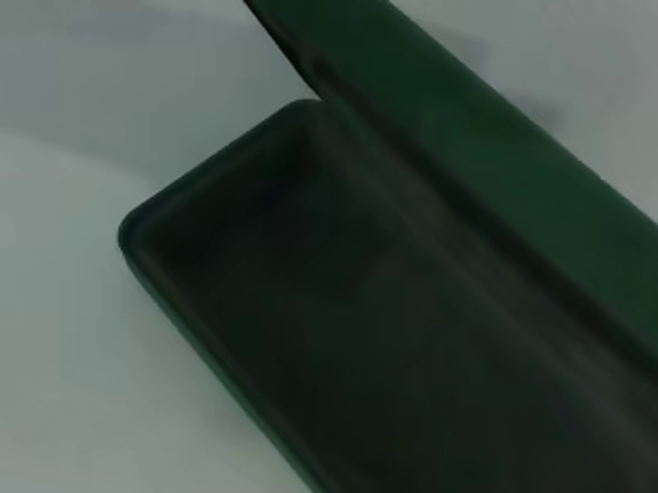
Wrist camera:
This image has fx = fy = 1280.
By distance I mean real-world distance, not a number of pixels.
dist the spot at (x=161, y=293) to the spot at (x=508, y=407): 8.9cm
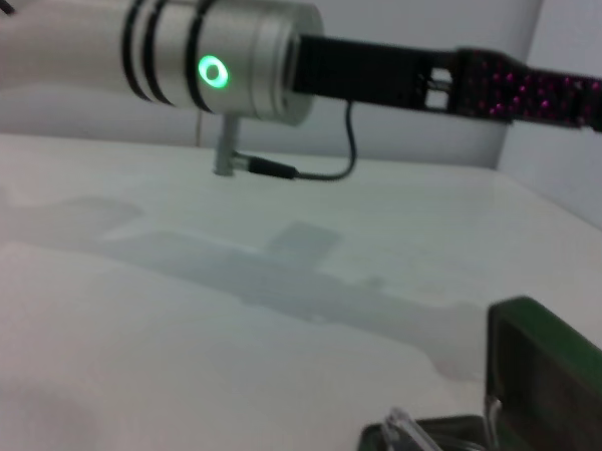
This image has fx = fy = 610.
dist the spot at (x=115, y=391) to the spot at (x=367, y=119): 51.9cm
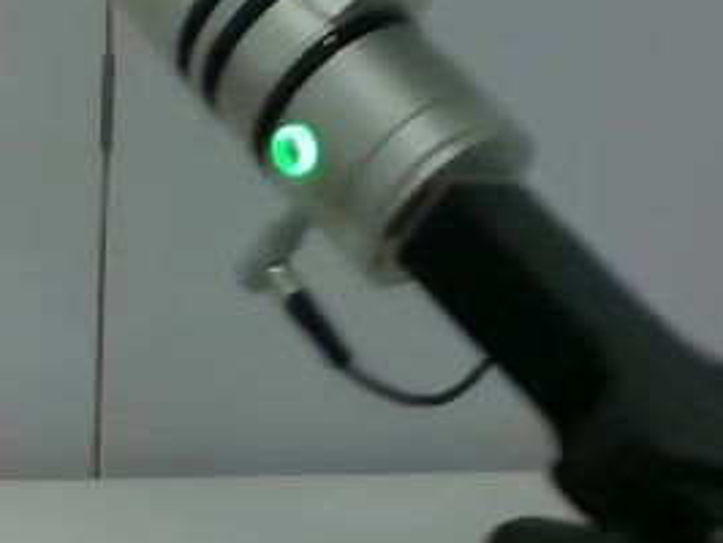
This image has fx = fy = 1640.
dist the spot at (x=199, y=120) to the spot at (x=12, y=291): 12.2cm
